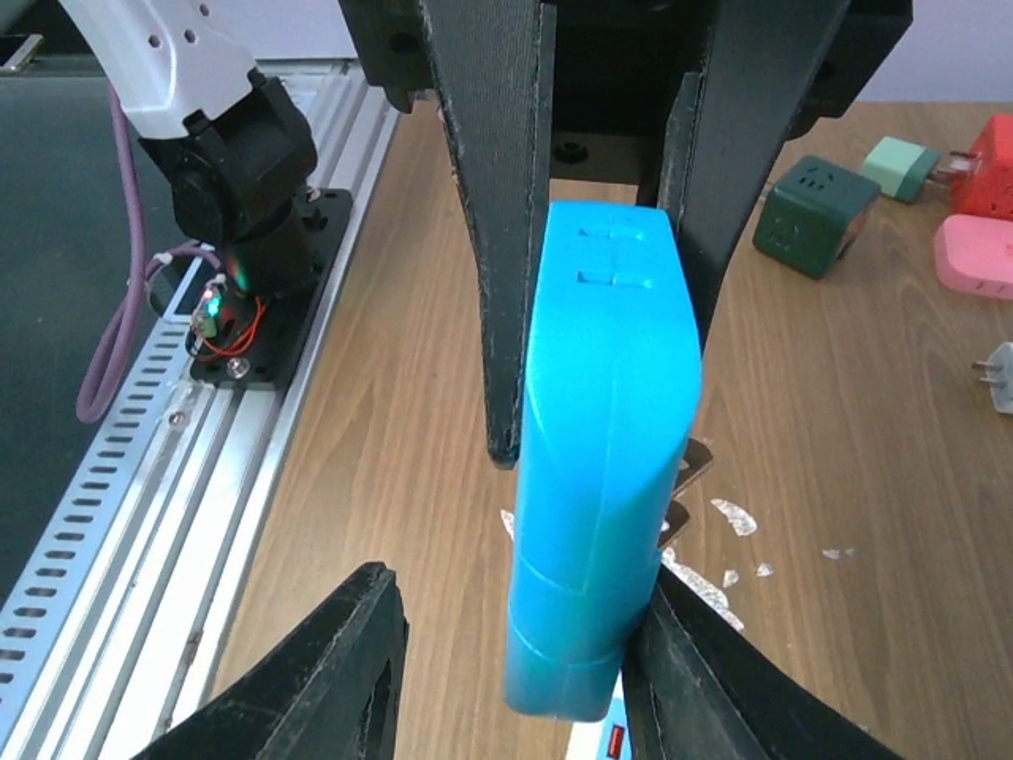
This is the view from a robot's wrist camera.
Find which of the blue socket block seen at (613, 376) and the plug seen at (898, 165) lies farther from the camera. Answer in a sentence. Measured from the camera, the farther of the blue socket block seen at (613, 376) and the plug seen at (898, 165) is the plug.
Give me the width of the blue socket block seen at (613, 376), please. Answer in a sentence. The true width of the blue socket block seen at (613, 376) is 0.6 in.
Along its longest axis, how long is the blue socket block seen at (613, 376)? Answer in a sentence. The longest side of the blue socket block seen at (613, 376) is approximately 2.9 in.
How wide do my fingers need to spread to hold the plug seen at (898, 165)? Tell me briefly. Width-wise, the plug seen at (898, 165) comes in at 1.7 in.
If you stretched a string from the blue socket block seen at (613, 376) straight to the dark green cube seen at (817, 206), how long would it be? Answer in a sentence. The dark green cube seen at (817, 206) lies at a distance from the blue socket block seen at (613, 376) of about 16.3 in.
